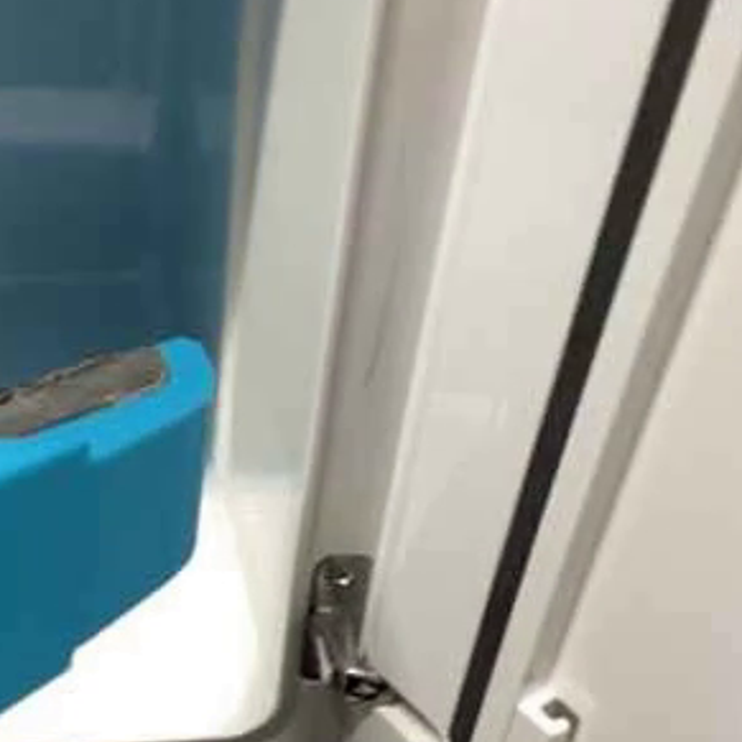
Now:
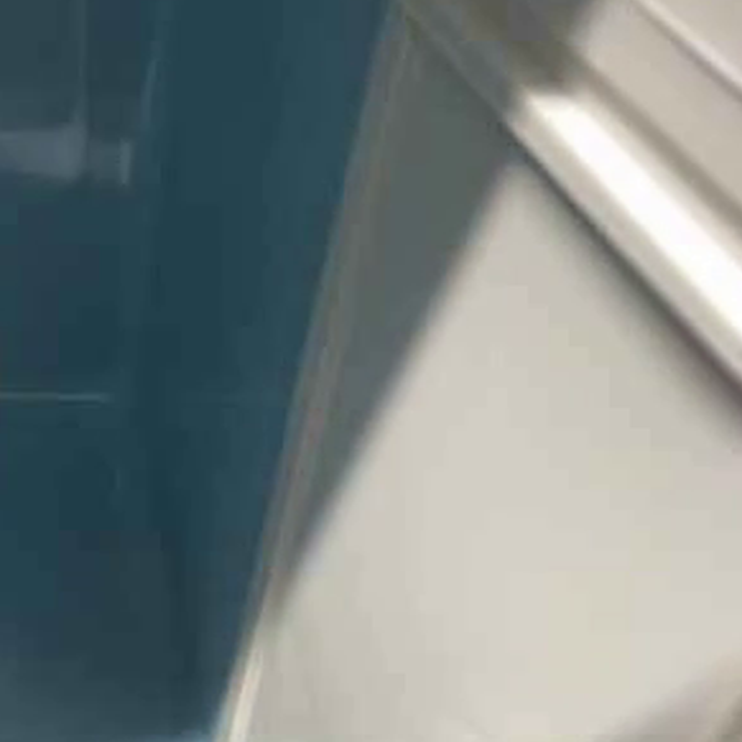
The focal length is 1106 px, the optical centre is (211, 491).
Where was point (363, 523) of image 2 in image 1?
[265, 197]
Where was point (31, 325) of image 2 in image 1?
[81, 218]
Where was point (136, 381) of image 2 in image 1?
[161, 258]
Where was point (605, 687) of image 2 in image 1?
[337, 155]
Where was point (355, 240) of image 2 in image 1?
[252, 25]
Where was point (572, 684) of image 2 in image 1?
[329, 170]
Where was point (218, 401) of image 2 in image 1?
[202, 210]
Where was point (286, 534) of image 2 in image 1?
[235, 248]
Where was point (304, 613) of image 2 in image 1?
[247, 295]
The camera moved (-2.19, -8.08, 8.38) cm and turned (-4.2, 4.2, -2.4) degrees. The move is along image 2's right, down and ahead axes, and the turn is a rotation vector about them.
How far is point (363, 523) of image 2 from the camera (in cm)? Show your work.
In image 1: (265, 197)
Lens distortion: small
With the camera's turn undone = (265, 197) rotated by (4.2, -4.2, 2.4) degrees = (198, 110)
Shift in y = 110 - 523 = -413 px
Pixels from centre = 110 - 491 = -381 px
Depth = (focal length × move down - pixels from centre × move ahead) / shift = (1106 × (-8.08) - (-381) × 8.38) / (-413) = (-8936.48 - (-3192.78)) / (-413) = -5743.7 / (-413) = 13.9 cm
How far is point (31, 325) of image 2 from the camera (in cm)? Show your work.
In image 1: (81, 218)
Lens distortion: small
With the camera's turn undone = (81, 218) rotated by (4.2, -4.2, 2.4) degrees = (8, 119)
Shift in y = 119 - 325 = -206 px
Pixels from centre = 119 - 491 = -372 px
Depth = (focal length × move down - pixels from centre × move ahead) / shift = (1106 × (-8.08) - (-372) × 8.38) / (-206) = (-8936.48 - (-3117.36)) / (-206) = -5819.12 / (-206) = 28.2 cm
